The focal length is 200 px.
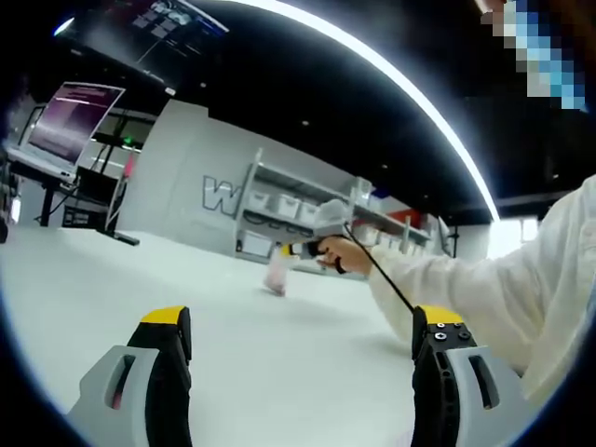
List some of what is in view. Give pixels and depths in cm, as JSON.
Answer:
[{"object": "bag", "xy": [277, 276], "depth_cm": 47.7}]

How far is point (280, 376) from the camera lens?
0.144 meters

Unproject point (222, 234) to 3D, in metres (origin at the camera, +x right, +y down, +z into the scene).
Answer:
(-1.133, 0.157, 2.676)

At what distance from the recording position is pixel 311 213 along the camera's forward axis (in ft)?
8.681

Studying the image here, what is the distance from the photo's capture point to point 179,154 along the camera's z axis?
91.97 inches

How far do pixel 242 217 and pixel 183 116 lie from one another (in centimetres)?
190.5

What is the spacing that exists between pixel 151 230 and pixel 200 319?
105.67 inches

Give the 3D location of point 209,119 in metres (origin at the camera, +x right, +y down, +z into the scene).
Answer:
(-1.475, -1.679, 2.633)

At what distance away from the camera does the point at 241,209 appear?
7.268ft

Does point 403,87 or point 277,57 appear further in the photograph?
point 277,57

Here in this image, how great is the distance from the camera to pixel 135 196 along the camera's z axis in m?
1.974

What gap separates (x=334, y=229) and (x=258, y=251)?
2.302 m

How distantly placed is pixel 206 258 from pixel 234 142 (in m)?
2.637

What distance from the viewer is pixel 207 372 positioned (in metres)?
0.118

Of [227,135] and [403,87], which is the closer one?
[403,87]

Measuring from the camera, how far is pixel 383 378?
0.509ft

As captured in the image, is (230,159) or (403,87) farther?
(230,159)

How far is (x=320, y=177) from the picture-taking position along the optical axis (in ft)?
11.679
